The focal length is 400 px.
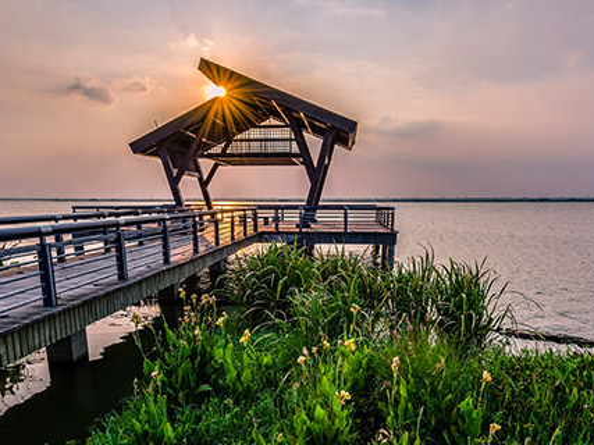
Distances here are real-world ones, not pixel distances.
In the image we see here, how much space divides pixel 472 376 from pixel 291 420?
2336mm

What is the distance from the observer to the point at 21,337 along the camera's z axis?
458 cm

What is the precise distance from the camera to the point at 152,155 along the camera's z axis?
58.0 feet

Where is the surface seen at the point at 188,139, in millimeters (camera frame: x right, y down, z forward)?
(-4960, -3797, 18462)

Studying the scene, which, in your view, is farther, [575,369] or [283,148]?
[283,148]

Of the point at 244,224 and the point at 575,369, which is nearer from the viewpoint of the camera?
the point at 575,369

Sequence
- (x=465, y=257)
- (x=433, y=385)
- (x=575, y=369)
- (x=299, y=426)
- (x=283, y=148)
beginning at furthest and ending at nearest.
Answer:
(x=465, y=257)
(x=283, y=148)
(x=575, y=369)
(x=433, y=385)
(x=299, y=426)

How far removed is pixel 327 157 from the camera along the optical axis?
54.0ft

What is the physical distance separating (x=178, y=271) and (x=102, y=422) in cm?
421

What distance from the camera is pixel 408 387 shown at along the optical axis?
3.73 metres

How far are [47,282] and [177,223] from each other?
11483mm

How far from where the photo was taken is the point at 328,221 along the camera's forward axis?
17801 mm

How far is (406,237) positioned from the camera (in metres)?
37.9

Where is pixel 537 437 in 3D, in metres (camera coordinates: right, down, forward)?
(2.01, 1.80, 3.36)

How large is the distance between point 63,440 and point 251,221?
1301cm

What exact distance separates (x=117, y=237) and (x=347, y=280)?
4.15m

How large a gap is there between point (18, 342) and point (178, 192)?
1300cm

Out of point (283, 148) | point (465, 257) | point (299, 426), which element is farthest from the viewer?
point (465, 257)

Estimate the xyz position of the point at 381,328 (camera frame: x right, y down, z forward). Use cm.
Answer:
(124, 155, 587)

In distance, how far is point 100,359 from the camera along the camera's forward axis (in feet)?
23.2

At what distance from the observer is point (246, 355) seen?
458cm

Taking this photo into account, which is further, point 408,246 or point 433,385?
point 408,246

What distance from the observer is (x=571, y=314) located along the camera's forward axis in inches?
462
